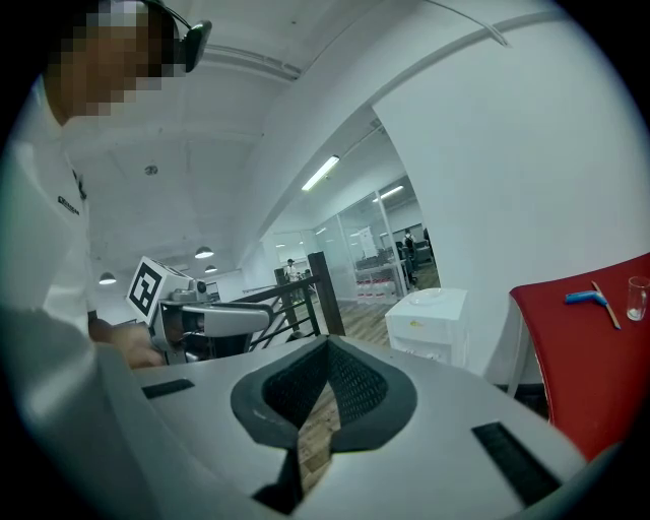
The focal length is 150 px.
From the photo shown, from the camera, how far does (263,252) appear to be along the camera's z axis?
12.498 feet

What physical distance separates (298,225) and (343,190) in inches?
69.60

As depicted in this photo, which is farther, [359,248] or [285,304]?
[359,248]

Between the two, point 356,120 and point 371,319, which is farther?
point 371,319

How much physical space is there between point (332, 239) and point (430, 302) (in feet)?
12.762

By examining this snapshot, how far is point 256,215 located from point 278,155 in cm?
134.1

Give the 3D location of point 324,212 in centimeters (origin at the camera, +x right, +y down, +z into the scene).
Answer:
(-14.9, -139.5, 421.1)

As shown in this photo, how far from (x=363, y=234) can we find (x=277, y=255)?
89.41 inches

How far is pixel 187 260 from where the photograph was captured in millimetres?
4434

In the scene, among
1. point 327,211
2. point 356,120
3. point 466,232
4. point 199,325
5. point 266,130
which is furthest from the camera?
point 327,211

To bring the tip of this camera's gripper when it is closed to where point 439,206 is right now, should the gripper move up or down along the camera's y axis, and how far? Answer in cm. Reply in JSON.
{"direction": "up", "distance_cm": 36.4}

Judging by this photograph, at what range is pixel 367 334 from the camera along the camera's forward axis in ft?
6.708

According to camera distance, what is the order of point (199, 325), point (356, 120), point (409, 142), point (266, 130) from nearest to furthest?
point (199, 325) < point (409, 142) < point (356, 120) < point (266, 130)

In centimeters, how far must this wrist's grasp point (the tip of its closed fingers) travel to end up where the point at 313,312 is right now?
158.3

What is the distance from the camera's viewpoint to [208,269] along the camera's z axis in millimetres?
4635

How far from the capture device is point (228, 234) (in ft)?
16.397

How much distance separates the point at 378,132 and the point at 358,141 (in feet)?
1.921

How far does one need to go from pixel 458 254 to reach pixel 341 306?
11.174ft

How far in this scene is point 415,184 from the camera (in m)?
0.794

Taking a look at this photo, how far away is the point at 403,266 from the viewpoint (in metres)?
3.325

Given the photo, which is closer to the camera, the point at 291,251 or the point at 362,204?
the point at 362,204

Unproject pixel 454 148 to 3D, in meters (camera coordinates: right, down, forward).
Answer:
(0.670, -0.610, 0.572)

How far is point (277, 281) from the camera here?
2.808 m

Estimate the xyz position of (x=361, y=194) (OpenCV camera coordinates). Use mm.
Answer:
(702, -1520, 3243)

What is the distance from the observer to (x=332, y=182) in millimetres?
3704

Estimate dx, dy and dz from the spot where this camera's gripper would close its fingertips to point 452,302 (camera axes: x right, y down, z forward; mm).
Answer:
(475, 100, 378)

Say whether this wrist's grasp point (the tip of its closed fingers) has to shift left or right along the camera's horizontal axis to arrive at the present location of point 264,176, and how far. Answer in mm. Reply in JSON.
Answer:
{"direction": "left", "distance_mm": 1072}
